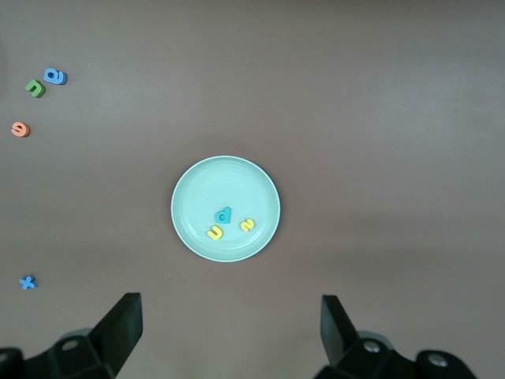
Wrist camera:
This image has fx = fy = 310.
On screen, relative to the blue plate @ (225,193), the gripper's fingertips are lower.
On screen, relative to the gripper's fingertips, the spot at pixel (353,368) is lower.
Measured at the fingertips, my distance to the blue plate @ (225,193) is 41.2 centimeters.
